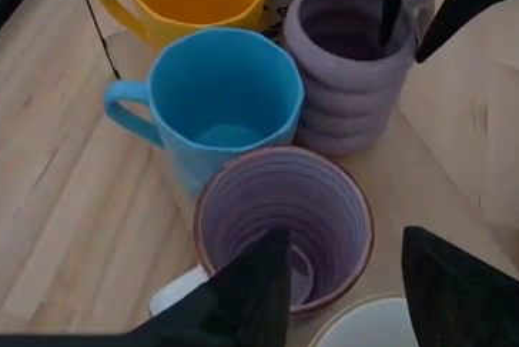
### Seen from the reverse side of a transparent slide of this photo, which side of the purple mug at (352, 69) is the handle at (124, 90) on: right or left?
right

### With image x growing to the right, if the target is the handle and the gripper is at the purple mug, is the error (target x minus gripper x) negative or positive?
negative

